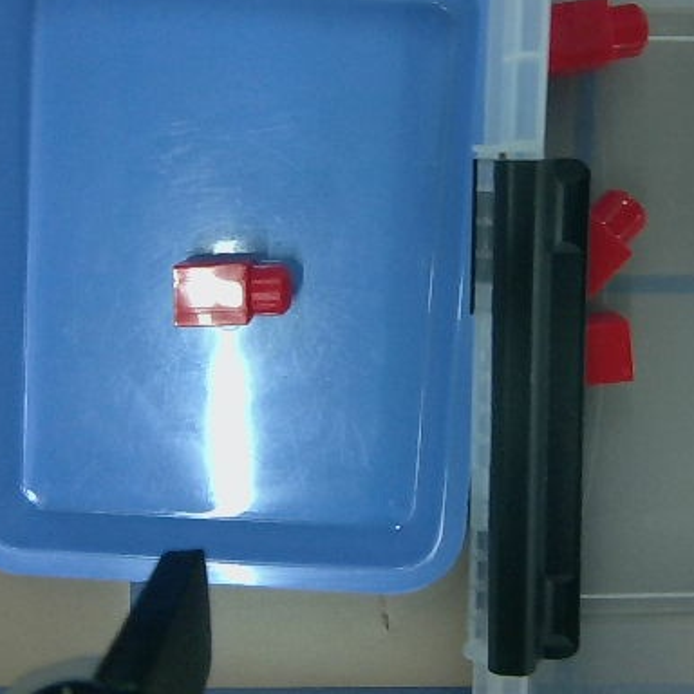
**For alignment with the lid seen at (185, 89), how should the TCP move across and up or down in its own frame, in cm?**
12.3 cm to the left; 11.6 cm up

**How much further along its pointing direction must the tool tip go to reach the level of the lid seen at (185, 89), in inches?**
11.4 in

